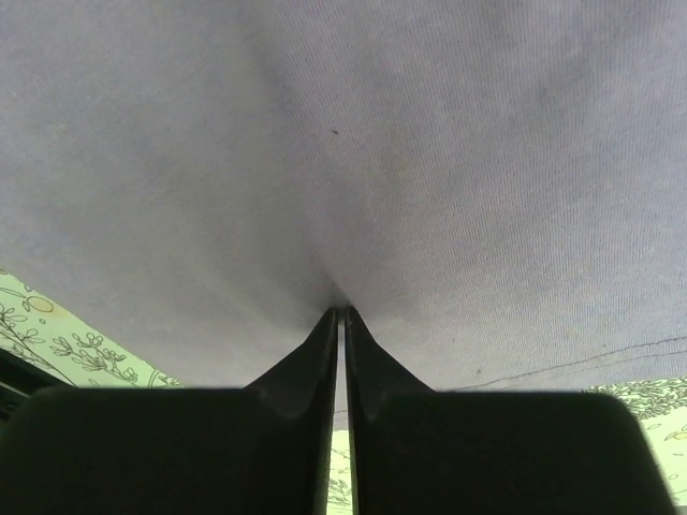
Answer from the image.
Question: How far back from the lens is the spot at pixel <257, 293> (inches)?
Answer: 6 in

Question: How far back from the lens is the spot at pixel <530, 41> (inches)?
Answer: 3 in

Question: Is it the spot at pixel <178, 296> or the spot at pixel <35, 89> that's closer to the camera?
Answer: the spot at pixel <35, 89>

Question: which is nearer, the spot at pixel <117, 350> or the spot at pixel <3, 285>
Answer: the spot at pixel <3, 285>

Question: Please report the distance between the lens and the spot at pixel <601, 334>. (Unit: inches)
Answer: 6 in

